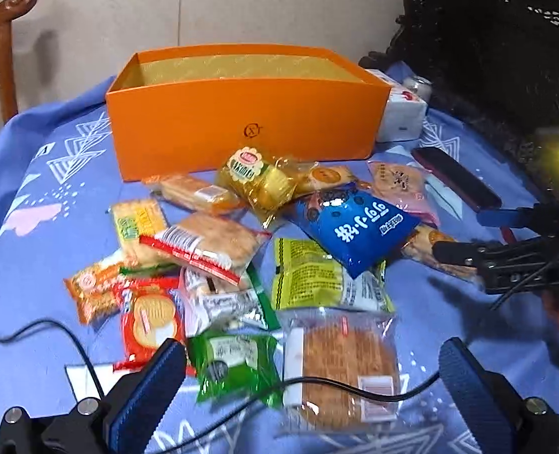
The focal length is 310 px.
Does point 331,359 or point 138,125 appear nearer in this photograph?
point 331,359

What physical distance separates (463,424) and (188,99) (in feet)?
1.251

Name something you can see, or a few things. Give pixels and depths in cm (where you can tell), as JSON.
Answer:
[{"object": "green packet", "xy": [237, 367], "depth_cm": 16.8}, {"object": "blue bag", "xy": [357, 232], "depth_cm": 25.5}, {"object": "open orange box", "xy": [247, 111], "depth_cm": 32.4}, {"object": "black cable", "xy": [44, 321]}, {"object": "clear-wrapped brown cake", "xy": [342, 377]}]

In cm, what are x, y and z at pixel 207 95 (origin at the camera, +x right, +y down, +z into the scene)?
(-7.7, -13.8, 29.7)

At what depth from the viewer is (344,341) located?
19.5 centimetres

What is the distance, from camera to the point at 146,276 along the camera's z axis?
0.755 feet

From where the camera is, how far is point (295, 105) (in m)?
0.335

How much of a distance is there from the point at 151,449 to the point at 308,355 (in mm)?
127

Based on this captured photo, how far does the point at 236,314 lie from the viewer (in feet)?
0.707

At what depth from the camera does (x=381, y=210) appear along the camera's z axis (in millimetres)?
272

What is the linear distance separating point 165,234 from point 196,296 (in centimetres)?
5.3

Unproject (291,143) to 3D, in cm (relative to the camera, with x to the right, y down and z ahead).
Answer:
(1.3, -10.3, 37.2)

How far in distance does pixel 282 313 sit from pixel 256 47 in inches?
17.39

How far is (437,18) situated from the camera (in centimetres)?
50.4

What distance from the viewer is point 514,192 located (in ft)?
1.334

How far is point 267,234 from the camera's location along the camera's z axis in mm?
294

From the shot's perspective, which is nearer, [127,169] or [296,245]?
[296,245]

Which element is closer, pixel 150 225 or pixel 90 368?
pixel 90 368
